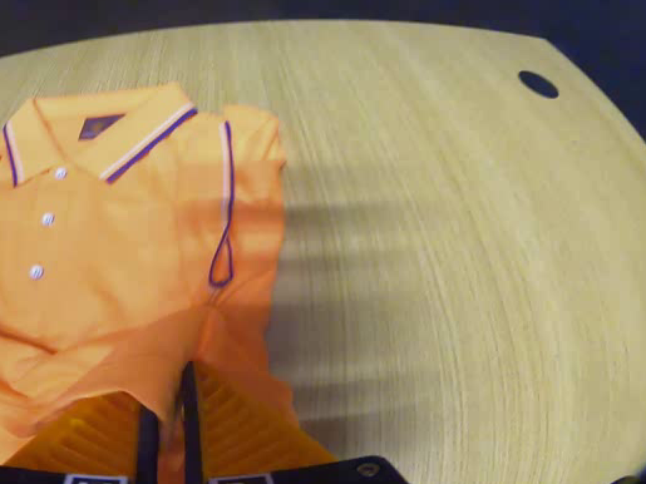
Depth comparison of the spot at <180, 289> and the spot at <284, 49>: the farther is the spot at <284, 49>.
Between the spot at <251, 408> and the spot at <346, 161>, the object deeper in the scene is the spot at <346, 161>.
The camera sees the spot at <127, 202> at a depth of 23.4 centimeters.
Out of the spot at <14, 24> and the spot at <49, 210>, closest to the camera is the spot at <49, 210>.
Measured point to point, the spot at <284, 49> and the spot at <180, 289> are 30.6 centimeters apart.
distance from the spot at <49, 210> to the spot at <127, 202> is roughly 5.5 centimeters
